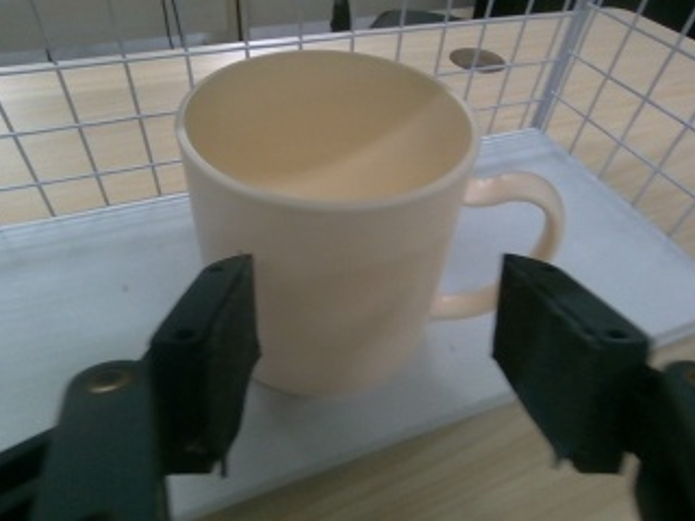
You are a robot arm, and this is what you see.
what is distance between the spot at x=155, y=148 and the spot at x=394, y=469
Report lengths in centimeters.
It's about 23.5 cm.
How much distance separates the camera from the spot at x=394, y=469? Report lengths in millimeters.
Looks like 170 mm.
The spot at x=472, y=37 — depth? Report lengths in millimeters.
460 mm from the camera.
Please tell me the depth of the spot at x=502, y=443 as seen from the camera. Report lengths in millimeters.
That's 181 mm.
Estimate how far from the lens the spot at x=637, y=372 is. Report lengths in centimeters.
Somewhere near 7.1 cm.
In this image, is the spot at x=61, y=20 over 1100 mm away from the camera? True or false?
True
